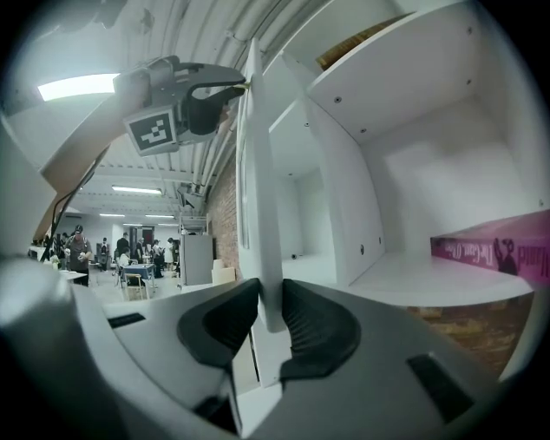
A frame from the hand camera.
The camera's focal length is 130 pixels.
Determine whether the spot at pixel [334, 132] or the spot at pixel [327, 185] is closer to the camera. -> The spot at pixel [327, 185].
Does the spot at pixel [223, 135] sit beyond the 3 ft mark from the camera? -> Yes.
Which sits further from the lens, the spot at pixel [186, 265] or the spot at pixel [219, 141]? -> The spot at pixel [186, 265].
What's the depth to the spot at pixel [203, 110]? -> 0.5 ft.
